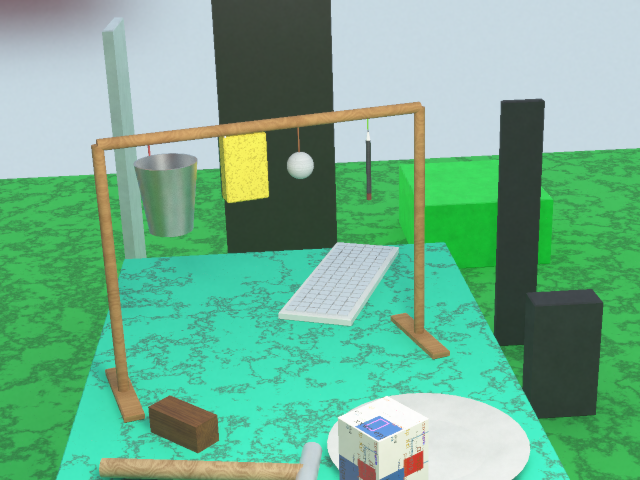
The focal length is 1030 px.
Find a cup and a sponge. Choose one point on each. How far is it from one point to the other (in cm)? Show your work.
Cup: pixel (168, 192), depth ≈ 137.2 cm
Sponge: pixel (243, 167), depth ≈ 148.2 cm
Gap across the image ≈ 10.1 cm
Depth gap = 148.2 − 137.2 = 11.0 cm
Distance = √(gap across the image² + depth gap²) = √(10.1² + 11.0²) = 14.9 cm
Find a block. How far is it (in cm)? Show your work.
Pixel: (184, 424)
Edges: (148, 407), (218, 439)
Size in the image = √((218 − 148)² + (439 − 407)²) = 77 px
Physical size ≈ 10.8 cm
Depth = focal length × physical size / size in the image = 1030 × 10.8 / 77 = 144.5 cm
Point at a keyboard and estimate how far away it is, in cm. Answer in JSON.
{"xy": [340, 284], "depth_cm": 186.9}
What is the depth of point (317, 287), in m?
1.859
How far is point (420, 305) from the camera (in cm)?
165.7
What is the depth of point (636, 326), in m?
3.748
